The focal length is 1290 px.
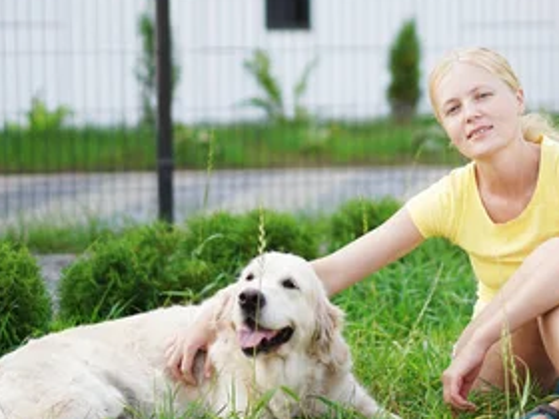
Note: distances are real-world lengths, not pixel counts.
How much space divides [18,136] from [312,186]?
2.29 meters

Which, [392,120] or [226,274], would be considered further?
[392,120]

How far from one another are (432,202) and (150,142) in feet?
24.7

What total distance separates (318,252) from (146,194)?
426 centimetres

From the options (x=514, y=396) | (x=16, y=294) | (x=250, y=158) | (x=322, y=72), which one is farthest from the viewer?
(x=322, y=72)

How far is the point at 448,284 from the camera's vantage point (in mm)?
5515

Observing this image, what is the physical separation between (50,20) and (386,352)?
28.4 ft

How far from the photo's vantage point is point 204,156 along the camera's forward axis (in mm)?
11095

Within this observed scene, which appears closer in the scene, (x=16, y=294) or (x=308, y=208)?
(x=16, y=294)

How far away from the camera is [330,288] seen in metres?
3.87

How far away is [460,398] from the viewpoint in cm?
354

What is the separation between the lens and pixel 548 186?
3.83 metres

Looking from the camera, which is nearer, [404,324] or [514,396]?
[514,396]

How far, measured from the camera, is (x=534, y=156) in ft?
12.8

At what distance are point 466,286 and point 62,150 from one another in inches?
240

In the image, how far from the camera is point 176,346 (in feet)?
12.6

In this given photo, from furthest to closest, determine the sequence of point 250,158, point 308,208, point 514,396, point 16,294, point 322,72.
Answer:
point 322,72 > point 250,158 > point 308,208 > point 16,294 > point 514,396

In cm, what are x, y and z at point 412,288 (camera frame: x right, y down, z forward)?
(56, 34, 544)

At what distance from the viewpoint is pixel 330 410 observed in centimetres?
377

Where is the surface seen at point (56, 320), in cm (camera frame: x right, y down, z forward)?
(-87, 43, 516)

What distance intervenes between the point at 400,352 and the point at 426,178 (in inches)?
231

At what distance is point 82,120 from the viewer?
1184 cm

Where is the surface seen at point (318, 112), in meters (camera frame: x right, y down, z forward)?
(0.36, -0.91, 12.08)
